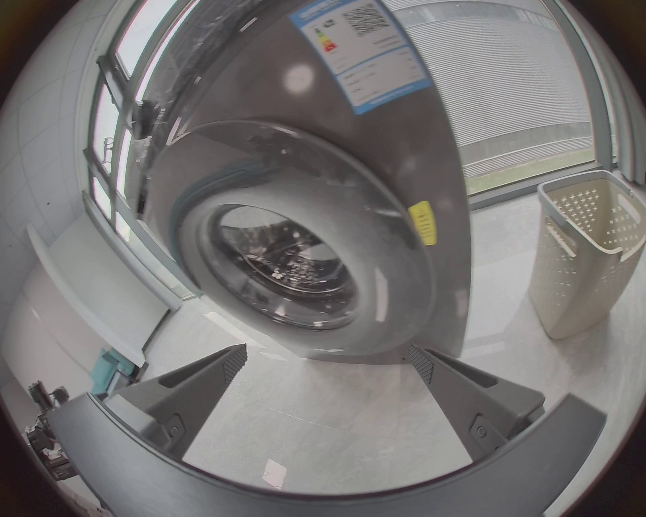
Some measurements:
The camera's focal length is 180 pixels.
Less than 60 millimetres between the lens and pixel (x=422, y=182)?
no

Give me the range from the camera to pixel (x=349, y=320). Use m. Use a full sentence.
The camera is separated from pixel (x=349, y=320) by 0.333 metres.

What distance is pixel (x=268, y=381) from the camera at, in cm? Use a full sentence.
Pixel (x=268, y=381) has a depth from the camera of 65.5 centimetres.

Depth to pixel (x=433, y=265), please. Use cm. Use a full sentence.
In this image, the depth of pixel (x=433, y=265) is roughly 19.9 centimetres.

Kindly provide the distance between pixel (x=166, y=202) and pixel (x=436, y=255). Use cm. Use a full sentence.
Between pixel (x=166, y=202) and pixel (x=436, y=255), the distance is 43.4 centimetres.

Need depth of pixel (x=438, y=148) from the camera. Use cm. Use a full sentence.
Pixel (x=438, y=148) lies at roughly 11.8 centimetres from the camera.

